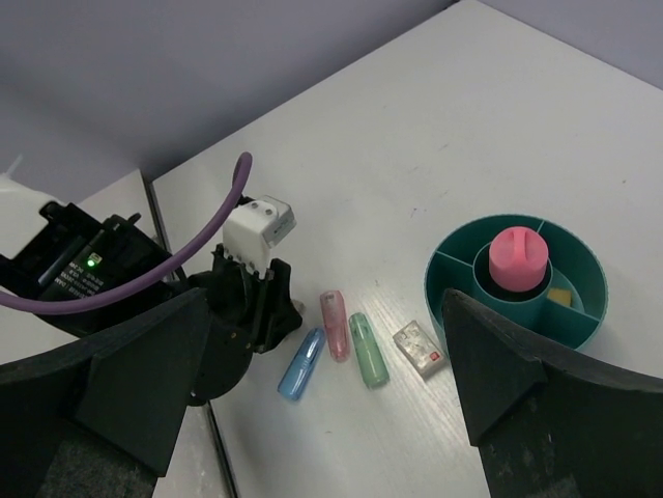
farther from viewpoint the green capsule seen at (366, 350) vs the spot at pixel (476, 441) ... The green capsule seen at (366, 350)
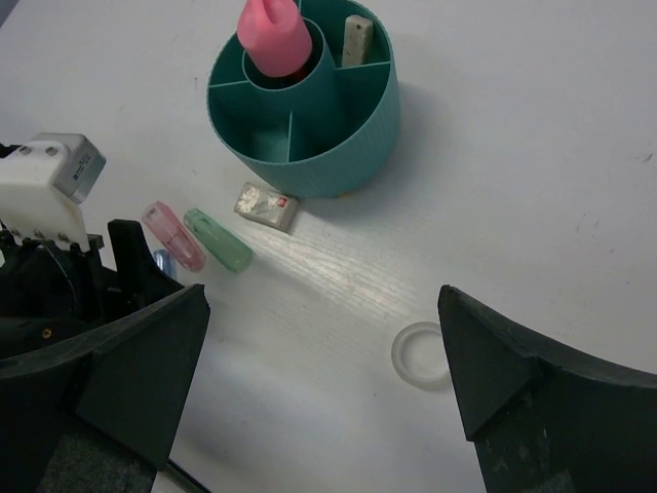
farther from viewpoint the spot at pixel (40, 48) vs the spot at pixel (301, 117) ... The spot at pixel (40, 48)
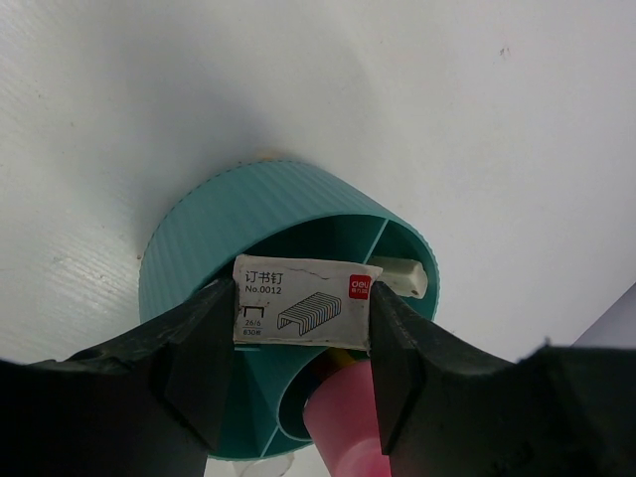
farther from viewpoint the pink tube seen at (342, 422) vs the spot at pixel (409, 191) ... The spot at pixel (409, 191)
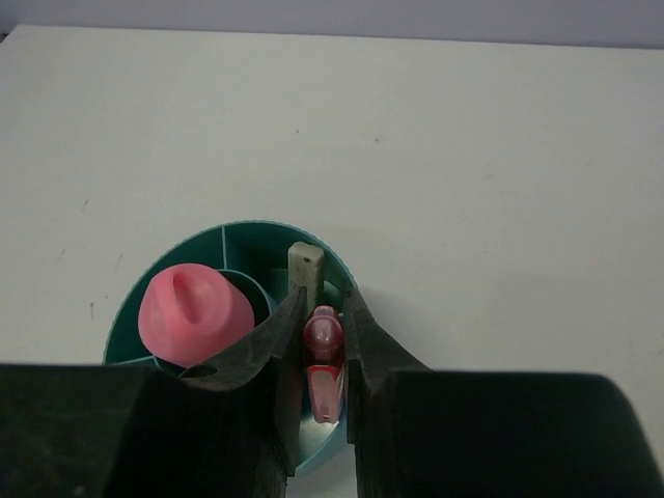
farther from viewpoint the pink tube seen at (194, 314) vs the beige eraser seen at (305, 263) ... The beige eraser
